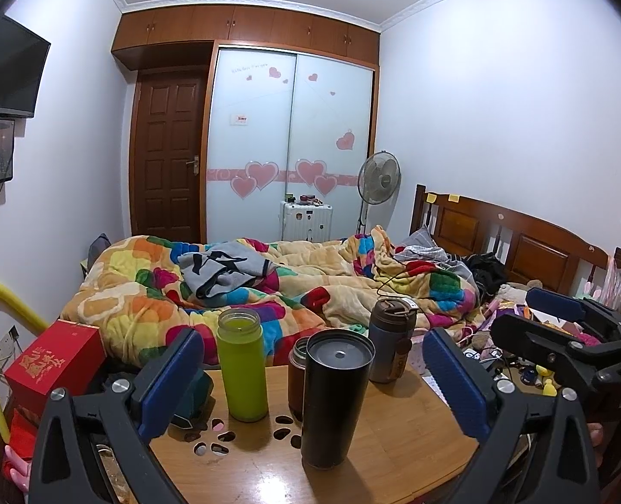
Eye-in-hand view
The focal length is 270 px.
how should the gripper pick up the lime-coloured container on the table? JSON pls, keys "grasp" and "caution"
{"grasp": "close the jaws around the middle of the body from the side", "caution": "keep it upright and avoid knocking the containers beside it"}

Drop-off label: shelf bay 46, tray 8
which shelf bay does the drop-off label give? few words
Shelf bay 46

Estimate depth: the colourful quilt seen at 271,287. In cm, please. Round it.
93 cm

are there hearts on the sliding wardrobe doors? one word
Yes

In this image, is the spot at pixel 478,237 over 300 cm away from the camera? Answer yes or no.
no

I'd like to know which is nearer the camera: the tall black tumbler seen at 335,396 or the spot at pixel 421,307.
the tall black tumbler seen at 335,396

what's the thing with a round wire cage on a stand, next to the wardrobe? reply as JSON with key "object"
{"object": "fan"}

